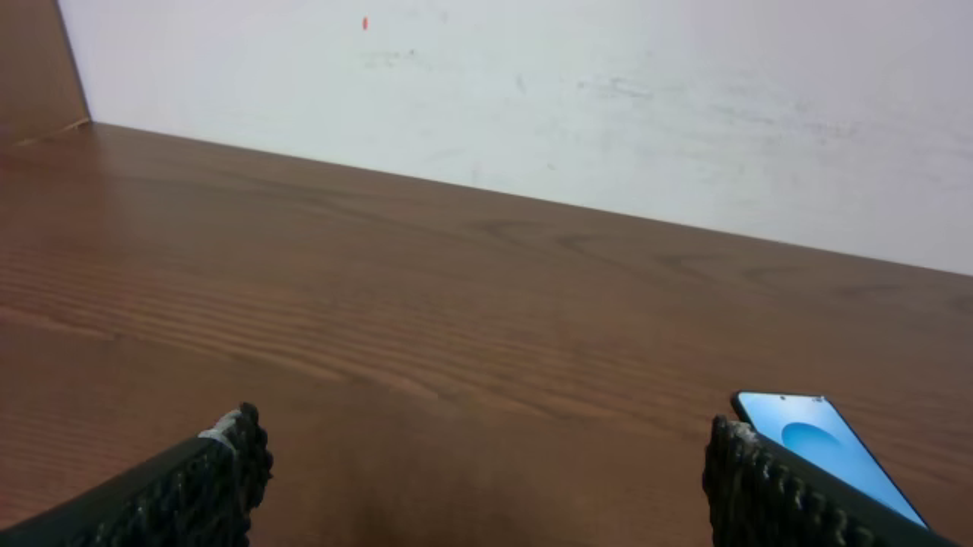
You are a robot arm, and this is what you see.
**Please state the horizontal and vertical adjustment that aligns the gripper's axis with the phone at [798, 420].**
It's 21.2 cm right and 16.6 cm down.

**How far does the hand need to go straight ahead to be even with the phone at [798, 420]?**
Approximately 18.8 cm.

